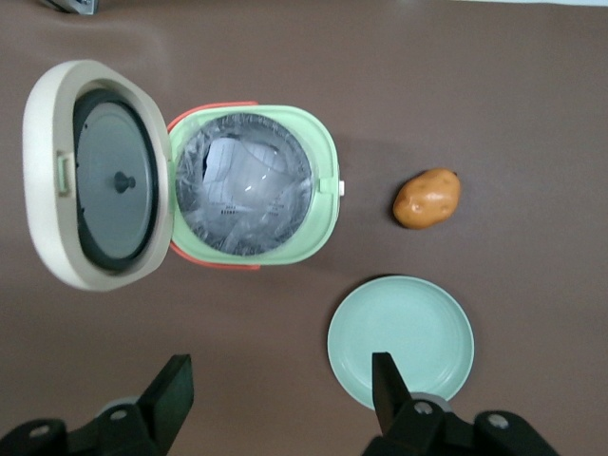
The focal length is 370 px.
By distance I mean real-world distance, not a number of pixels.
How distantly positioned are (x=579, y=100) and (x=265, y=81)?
1.404ft

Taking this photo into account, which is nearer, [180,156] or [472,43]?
[180,156]

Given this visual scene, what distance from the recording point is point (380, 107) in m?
0.514

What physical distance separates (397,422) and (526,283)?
0.494m

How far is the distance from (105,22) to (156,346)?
509mm

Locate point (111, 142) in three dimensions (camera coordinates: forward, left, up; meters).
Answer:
(0.287, 0.155, 0.068)

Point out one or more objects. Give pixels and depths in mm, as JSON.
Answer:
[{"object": "cooker", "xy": [294, 228], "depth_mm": 355}]

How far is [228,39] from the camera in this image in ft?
1.752

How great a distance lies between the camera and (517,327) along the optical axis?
50.7cm

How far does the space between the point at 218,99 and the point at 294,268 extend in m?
0.276

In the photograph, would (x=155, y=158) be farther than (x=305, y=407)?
No

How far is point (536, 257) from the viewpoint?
499mm

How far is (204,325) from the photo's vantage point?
0.567 meters

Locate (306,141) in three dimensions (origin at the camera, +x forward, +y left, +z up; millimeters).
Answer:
(355, 2, 85)

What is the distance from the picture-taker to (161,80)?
1.809 feet

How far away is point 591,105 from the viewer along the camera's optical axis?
1.572ft

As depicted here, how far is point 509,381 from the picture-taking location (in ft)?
1.681

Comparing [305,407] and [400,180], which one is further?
[305,407]
